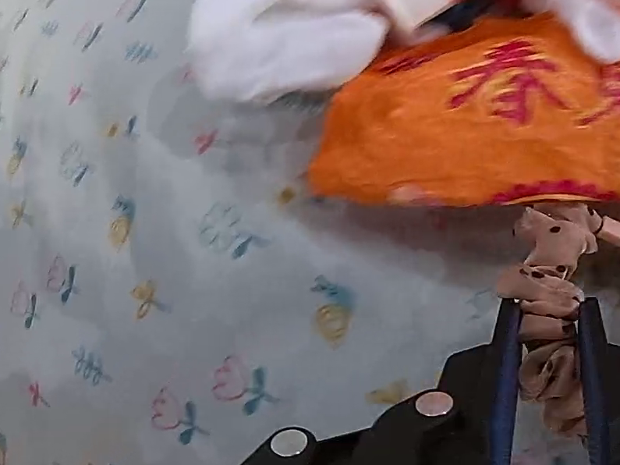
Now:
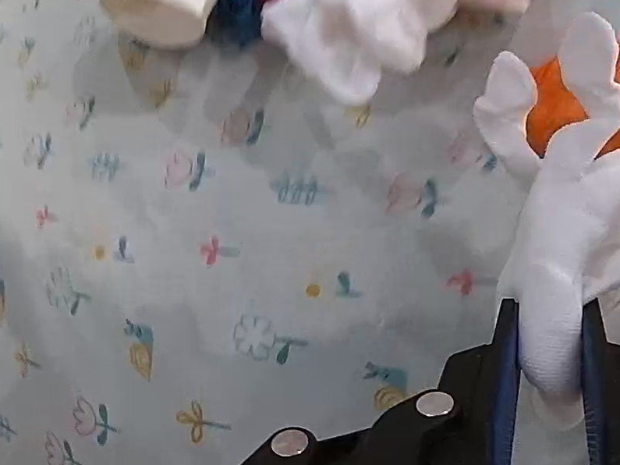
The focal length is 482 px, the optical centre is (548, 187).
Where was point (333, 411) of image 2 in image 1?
hidden
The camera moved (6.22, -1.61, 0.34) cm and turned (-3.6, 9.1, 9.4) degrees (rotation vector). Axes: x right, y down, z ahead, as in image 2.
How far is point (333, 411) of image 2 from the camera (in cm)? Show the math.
Match in image 1: hidden, so can't triangulate
Estimated depth ≈ 13.7 cm
